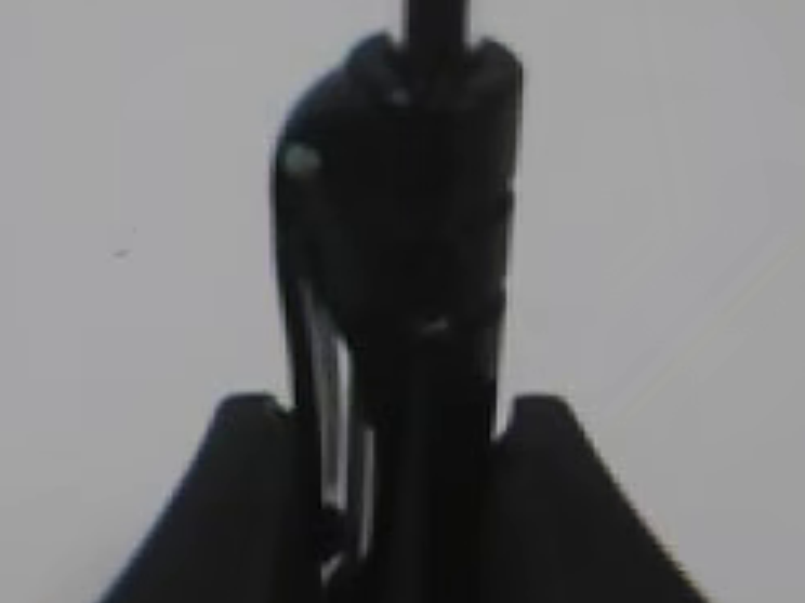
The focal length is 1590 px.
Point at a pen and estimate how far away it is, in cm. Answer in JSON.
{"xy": [397, 153], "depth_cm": 10.1}
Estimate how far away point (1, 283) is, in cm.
46.6
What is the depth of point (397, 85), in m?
0.10
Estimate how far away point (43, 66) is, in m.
0.55
